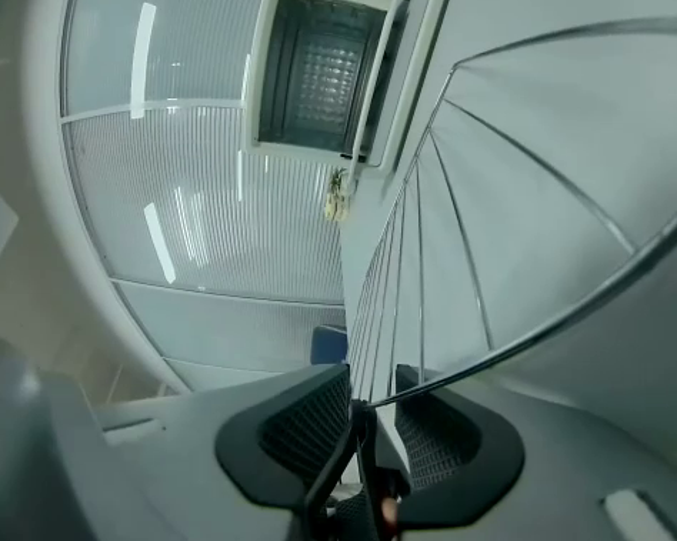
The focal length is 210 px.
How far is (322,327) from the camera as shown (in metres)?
0.924

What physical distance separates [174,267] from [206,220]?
1.458ft

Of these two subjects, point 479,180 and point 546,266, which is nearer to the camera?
point 546,266

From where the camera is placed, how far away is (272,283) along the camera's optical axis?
129.0 cm

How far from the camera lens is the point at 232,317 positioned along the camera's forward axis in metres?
1.495

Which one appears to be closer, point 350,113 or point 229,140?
point 350,113

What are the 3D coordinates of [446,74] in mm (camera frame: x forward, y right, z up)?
(136, 91, 179)

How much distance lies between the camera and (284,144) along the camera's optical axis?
1.360 ft

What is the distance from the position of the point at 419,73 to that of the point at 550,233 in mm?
228

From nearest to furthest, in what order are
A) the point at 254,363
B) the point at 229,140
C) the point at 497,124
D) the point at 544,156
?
the point at 544,156
the point at 497,124
the point at 229,140
the point at 254,363

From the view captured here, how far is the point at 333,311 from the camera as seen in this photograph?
4.854 ft

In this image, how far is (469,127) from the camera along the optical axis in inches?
4.50

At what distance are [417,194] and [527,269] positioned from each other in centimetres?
14.2

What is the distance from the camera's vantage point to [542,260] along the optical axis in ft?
0.218

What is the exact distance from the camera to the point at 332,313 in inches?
58.50

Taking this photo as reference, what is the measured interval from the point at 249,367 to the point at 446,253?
2.298 m

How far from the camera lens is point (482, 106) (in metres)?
0.099

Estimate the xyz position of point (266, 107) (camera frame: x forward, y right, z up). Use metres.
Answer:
(0.390, -0.165, 0.341)

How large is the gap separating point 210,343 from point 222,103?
174.3 centimetres

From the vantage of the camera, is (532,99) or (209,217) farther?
(209,217)

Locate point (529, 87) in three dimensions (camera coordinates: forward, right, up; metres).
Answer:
(0.062, 0.093, 0.095)

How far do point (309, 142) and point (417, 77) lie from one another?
340 millimetres

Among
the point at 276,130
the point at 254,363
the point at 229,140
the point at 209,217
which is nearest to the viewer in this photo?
the point at 276,130
